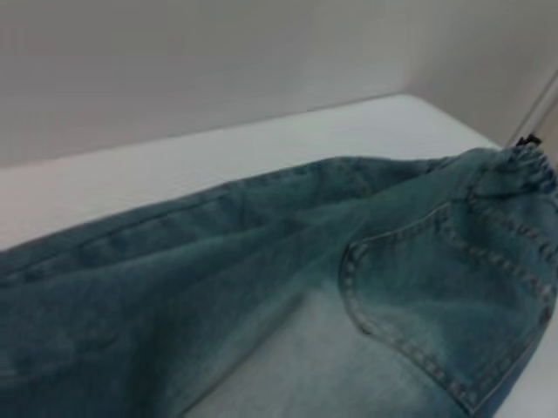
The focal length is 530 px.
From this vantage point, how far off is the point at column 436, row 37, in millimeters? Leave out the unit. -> 582
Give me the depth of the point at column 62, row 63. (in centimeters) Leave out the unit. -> 30.4
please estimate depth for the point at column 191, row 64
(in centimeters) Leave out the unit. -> 37.0
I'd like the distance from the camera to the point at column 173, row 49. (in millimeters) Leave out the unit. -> 351
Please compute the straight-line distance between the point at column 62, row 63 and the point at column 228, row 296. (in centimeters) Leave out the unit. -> 16.3
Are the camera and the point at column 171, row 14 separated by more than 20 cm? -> yes
